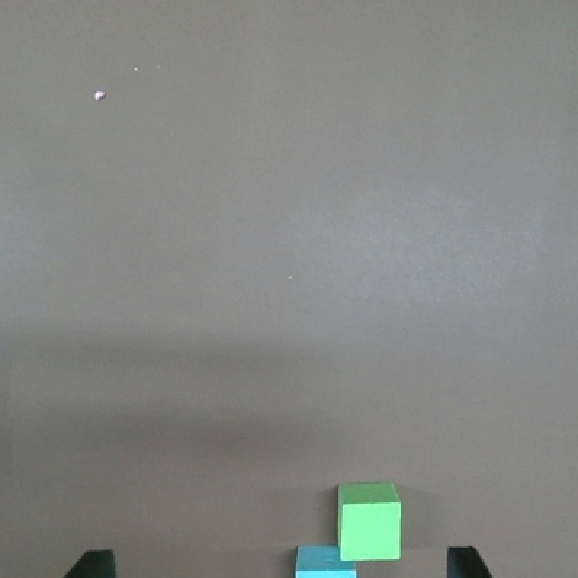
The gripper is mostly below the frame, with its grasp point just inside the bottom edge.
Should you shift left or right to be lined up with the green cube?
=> Right.
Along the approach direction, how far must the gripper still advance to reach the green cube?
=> Roughly 15 in.
